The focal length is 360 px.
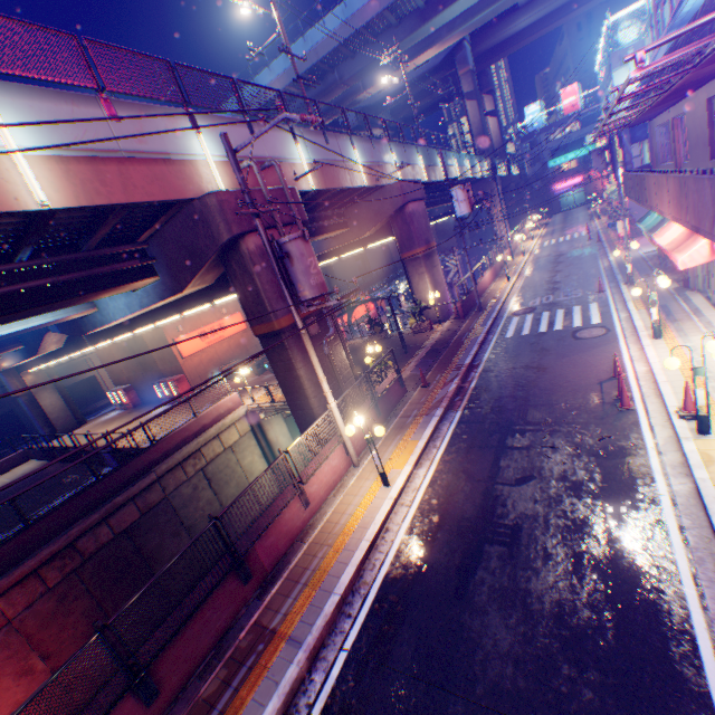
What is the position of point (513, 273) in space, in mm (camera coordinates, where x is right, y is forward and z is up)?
(13671, 31359, 7399)

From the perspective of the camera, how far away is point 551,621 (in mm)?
5820

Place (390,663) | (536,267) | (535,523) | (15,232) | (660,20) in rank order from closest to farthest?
(390,663), (535,523), (15,232), (660,20), (536,267)

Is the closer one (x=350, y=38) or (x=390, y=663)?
(x=390, y=663)

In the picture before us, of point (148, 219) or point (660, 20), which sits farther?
point (660, 20)

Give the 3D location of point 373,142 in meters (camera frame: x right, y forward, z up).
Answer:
(0.95, 20.91, 12.58)

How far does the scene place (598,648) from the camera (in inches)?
208

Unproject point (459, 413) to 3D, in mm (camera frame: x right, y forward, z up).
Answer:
(3670, 12836, -2026)

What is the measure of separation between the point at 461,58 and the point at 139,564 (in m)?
57.4

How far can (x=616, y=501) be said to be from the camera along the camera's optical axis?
7.46m

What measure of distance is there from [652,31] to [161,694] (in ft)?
109

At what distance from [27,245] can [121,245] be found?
3266 millimetres

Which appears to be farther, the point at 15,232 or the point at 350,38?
the point at 350,38

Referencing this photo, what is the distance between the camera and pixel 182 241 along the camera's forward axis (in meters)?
11.7

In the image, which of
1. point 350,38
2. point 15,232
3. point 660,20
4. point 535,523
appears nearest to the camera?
point 535,523

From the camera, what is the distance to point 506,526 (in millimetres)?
7785

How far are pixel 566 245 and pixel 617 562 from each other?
122 feet

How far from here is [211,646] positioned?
717cm

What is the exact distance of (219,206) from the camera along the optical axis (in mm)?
10570

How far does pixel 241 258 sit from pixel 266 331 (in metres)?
2.48

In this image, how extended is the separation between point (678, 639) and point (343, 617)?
5373 mm

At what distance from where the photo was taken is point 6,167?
285 inches

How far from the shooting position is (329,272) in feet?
216
